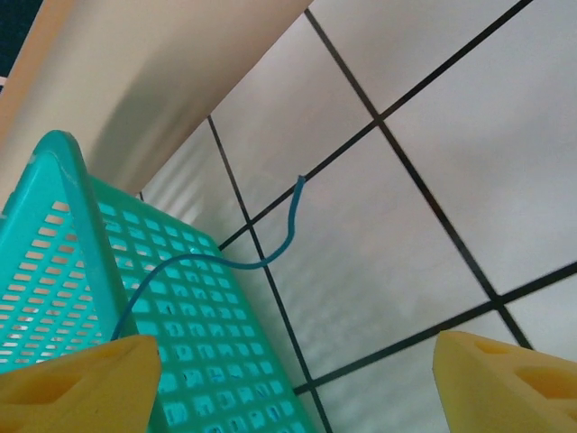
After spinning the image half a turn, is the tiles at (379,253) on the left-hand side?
Yes.
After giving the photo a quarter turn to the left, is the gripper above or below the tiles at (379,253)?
Below.
